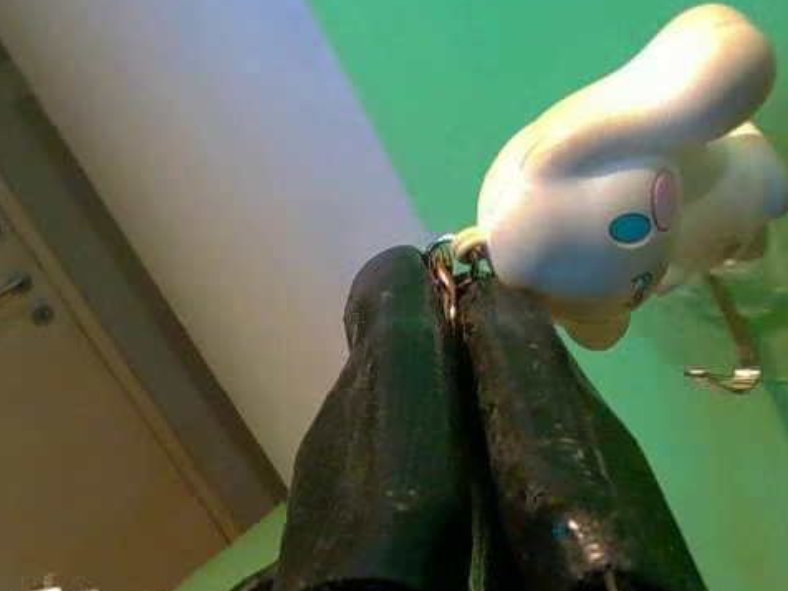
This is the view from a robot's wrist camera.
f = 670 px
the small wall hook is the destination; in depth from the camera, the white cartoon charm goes farther
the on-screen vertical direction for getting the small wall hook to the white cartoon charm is up
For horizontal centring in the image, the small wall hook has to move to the left.
